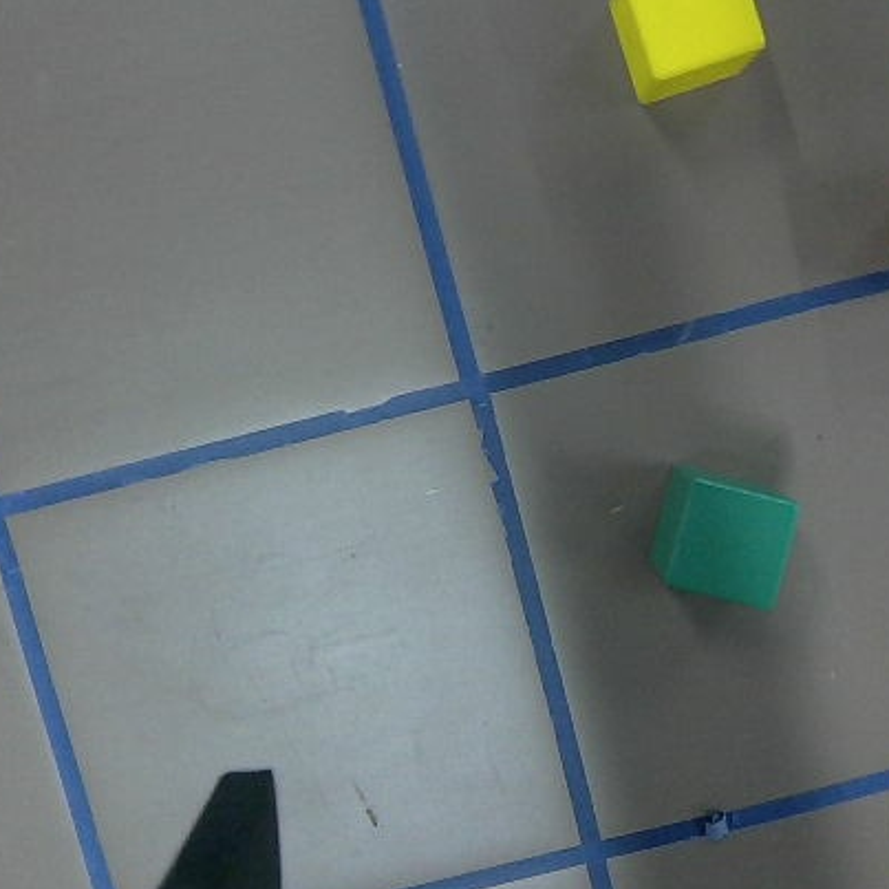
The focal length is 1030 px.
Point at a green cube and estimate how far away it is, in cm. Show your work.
Pixel: (724, 539)
Edges: (710, 593), (737, 486)
Span in the image = sqrt((737 - 710)^2 + (593 - 486)^2) = 110 px
Actual span: about 4.9 cm
Distance = focal length * actual span / span in the image = 1030 * 4.9 / 110 = 45.9 cm
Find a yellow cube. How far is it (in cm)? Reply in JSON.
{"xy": [684, 7], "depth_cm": 42.2}
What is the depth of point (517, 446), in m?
0.486
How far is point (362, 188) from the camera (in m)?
0.467
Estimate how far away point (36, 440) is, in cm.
48.1
